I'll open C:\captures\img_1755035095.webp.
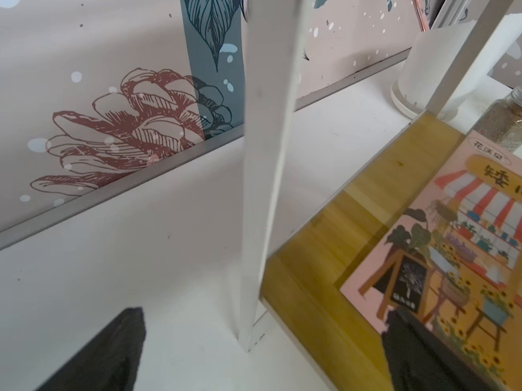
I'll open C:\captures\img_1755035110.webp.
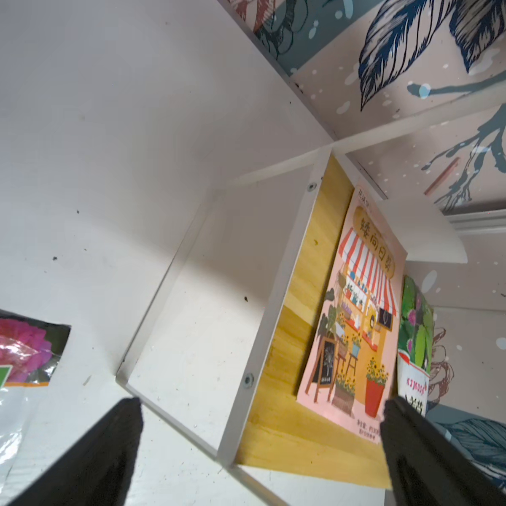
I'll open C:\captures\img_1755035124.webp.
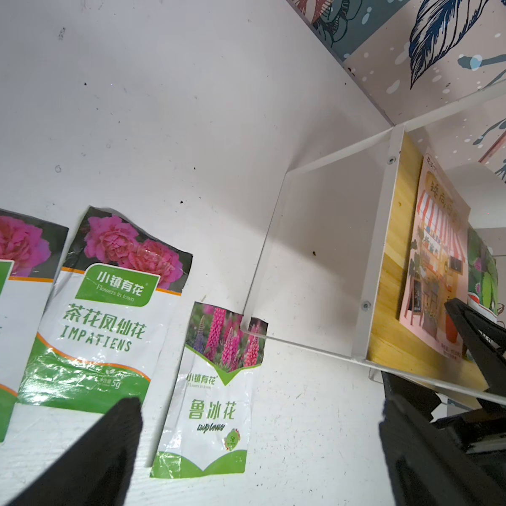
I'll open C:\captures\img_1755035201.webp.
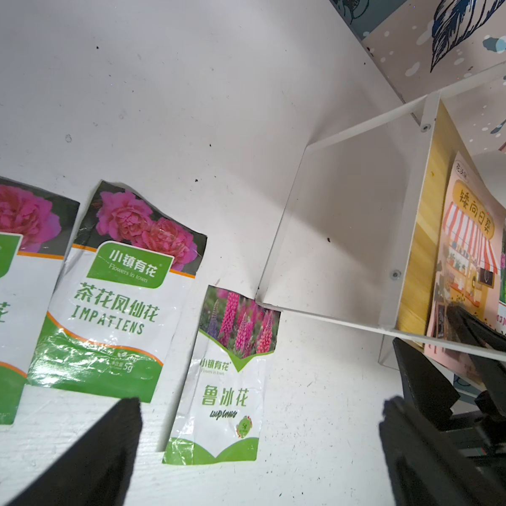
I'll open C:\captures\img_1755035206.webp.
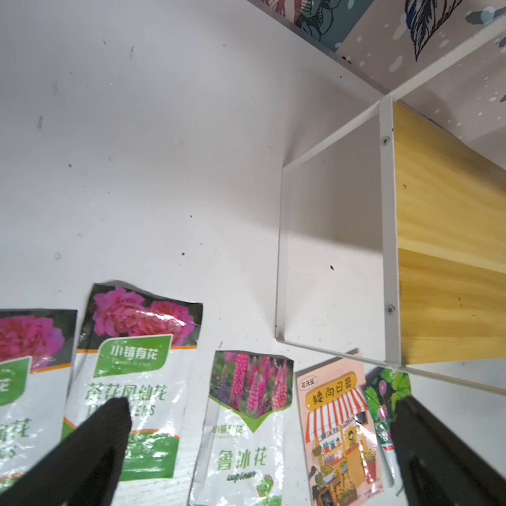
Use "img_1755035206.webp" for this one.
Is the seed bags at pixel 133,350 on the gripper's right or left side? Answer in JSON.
{"value": "left"}
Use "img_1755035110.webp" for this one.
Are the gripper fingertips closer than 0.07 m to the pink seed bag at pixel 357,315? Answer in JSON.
{"value": false}
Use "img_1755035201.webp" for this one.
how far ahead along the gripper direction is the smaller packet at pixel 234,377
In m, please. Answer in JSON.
{"value_m": 0.143}
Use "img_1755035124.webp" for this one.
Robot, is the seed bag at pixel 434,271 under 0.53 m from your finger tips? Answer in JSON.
{"value": true}
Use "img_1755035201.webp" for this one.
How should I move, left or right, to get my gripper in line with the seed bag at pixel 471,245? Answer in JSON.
{"value": "right"}
